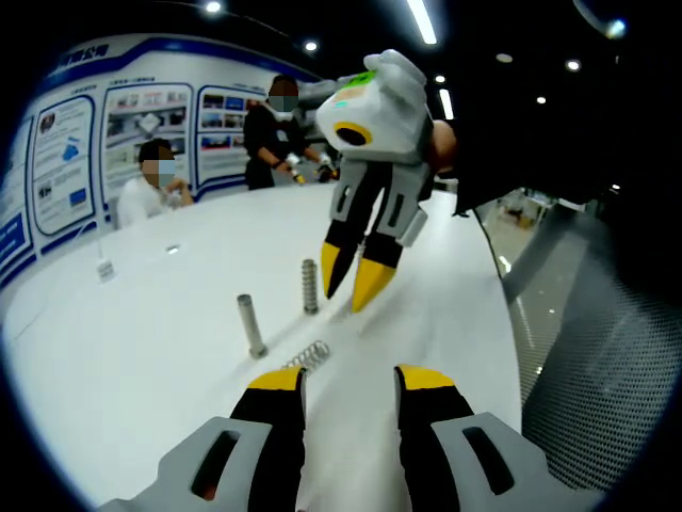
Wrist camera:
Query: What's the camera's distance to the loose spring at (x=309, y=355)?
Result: That's 18 cm.
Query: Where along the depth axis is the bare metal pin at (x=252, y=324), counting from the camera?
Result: Roughly 16 cm.
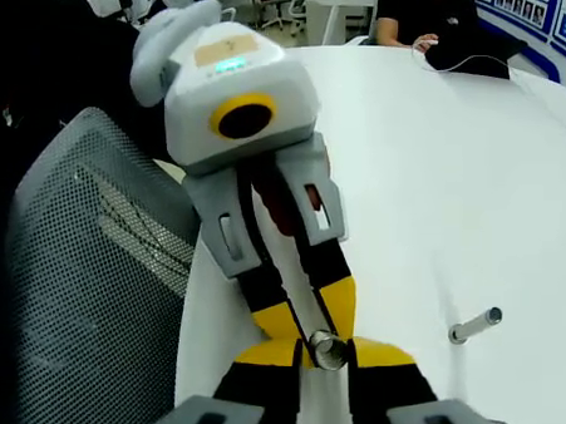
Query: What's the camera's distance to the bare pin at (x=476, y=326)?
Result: That's 12 cm.
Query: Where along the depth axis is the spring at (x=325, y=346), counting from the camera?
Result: Roughly 12 cm.
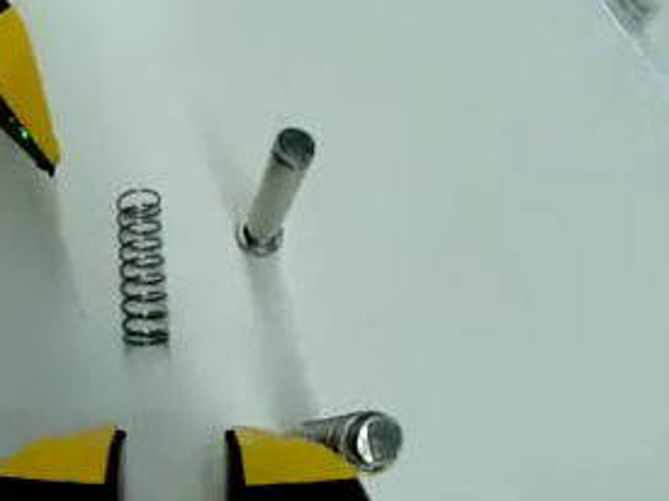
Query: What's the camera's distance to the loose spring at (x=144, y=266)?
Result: That's 17 cm.
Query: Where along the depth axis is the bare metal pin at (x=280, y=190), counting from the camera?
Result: Roughly 14 cm.
